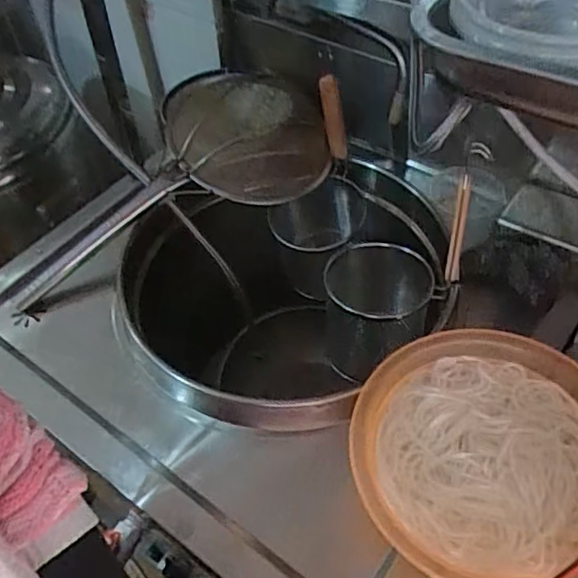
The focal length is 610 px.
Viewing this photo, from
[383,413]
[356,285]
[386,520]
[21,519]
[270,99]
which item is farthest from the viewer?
[270,99]

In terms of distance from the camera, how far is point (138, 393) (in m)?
0.693

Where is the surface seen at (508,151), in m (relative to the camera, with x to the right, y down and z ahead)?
(0.299, -0.187, 0.825)

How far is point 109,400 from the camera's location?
706mm

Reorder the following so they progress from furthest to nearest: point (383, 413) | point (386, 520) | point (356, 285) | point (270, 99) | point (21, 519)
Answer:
1. point (270, 99)
2. point (356, 285)
3. point (383, 413)
4. point (386, 520)
5. point (21, 519)

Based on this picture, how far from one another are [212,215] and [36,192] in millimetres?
411

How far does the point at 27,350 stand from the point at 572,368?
61.5cm

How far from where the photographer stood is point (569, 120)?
369mm

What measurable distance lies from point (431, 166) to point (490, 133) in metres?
0.108

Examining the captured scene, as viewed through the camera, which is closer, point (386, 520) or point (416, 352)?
point (386, 520)

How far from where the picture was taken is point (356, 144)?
957 millimetres

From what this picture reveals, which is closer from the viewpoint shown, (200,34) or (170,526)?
(170,526)

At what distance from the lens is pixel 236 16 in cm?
93.5

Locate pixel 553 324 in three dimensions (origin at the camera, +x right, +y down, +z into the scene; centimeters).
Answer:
(31.8, 4.3, 73.0)

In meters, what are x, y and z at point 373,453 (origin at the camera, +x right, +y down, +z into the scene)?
(0.076, 0.148, 0.544)

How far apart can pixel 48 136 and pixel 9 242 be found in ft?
0.697

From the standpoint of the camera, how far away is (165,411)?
0.676 m

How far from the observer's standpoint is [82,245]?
827 mm

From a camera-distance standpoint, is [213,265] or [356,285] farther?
[213,265]

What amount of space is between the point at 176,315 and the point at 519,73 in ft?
2.471

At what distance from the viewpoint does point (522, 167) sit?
0.841m

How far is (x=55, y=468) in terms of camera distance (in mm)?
421

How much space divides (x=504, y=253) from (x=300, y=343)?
15.61 inches
